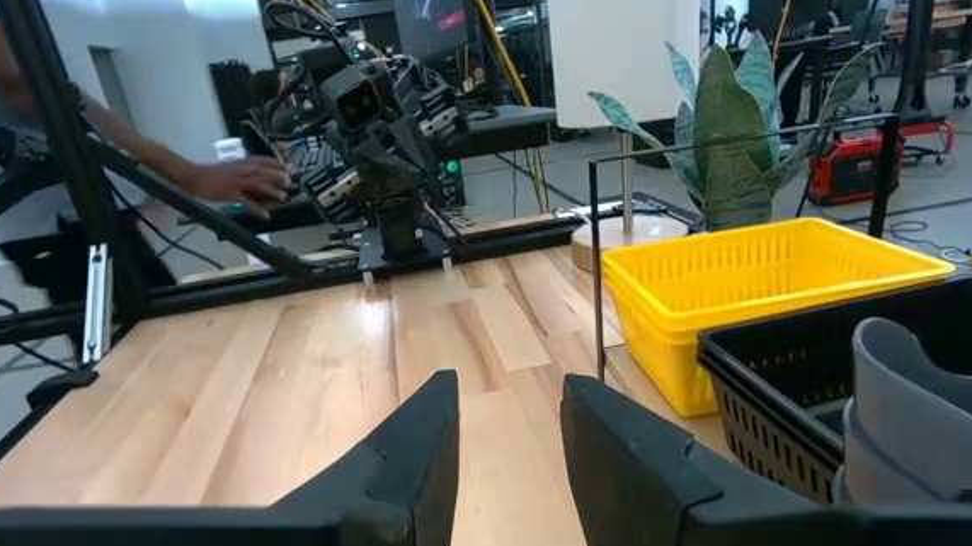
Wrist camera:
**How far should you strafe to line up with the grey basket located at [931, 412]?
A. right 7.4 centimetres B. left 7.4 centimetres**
A. right 7.4 centimetres

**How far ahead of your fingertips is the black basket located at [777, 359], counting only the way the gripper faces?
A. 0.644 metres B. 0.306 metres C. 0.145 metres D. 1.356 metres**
C. 0.145 metres

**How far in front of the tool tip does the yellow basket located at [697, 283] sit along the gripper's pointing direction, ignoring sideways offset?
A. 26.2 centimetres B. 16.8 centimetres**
A. 26.2 centimetres

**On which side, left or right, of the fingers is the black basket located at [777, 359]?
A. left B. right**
B. right

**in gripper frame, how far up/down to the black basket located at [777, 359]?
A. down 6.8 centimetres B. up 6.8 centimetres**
A. down 6.8 centimetres

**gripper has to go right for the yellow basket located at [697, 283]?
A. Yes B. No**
A. Yes

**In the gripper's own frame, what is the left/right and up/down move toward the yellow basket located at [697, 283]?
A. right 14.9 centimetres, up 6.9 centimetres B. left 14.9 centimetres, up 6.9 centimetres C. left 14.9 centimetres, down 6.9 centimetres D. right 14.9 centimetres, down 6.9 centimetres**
D. right 14.9 centimetres, down 6.9 centimetres

